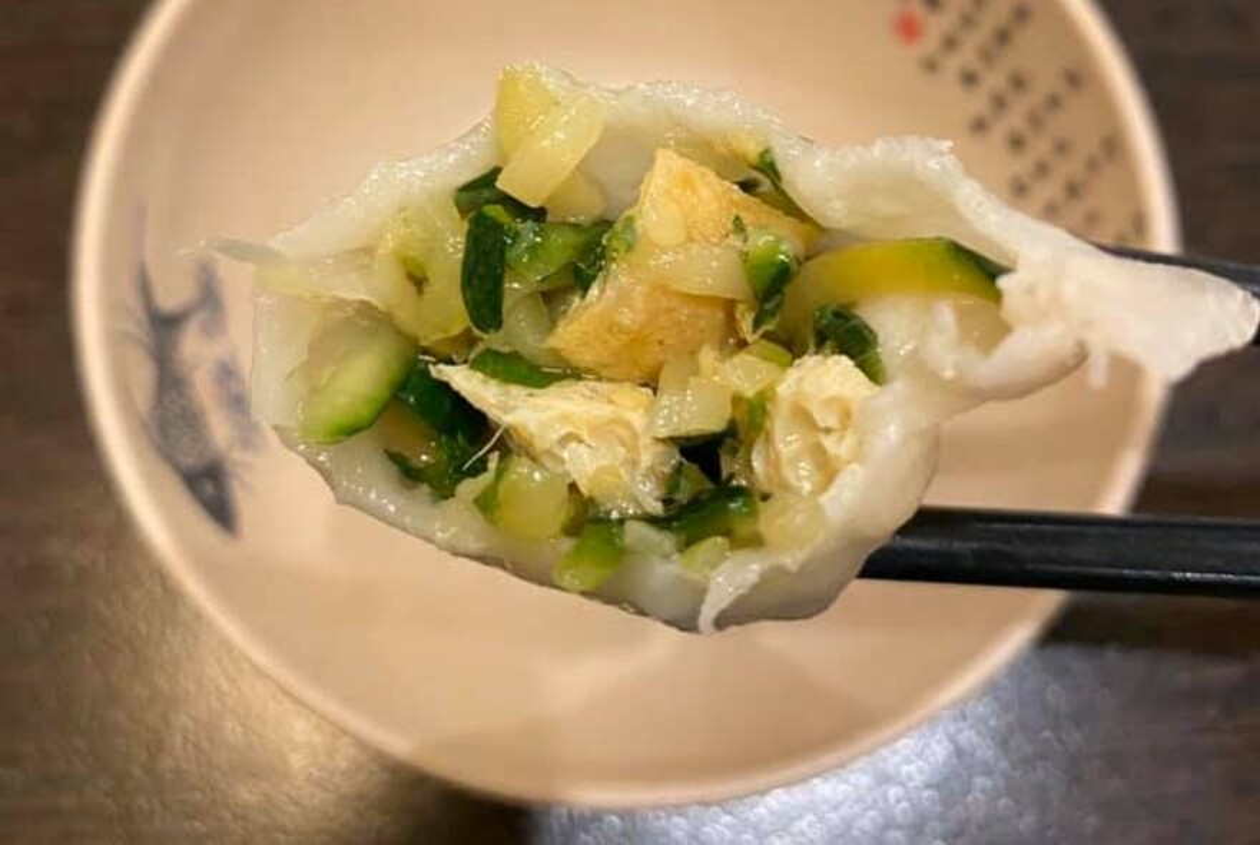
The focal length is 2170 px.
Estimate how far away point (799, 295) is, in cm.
13.8
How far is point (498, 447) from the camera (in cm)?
13.9
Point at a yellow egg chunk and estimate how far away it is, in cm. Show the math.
Pixel: (646, 284)
Edge pixels: (594, 373), (732, 186)
Apparent size = sqrt((732 - 594)**2 + (373 - 186)**2) = 232 px
Actual size ~ 1.5 cm
Depth = focal length * actual size / apparent size = 2170 * 1.5 / 232 = 14.0 cm
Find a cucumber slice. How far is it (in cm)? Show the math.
Pixel: (885, 278)
Edge pixels: (785, 295), (1002, 267)
Apparent size = sqrt((1002 - 785)**2 + (295 - 267)**2) = 219 px
Actual size ~ 1.4 cm
Depth = focal length * actual size / apparent size = 2170 * 1.4 / 219 = 13.9 cm
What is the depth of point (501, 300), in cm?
13.7
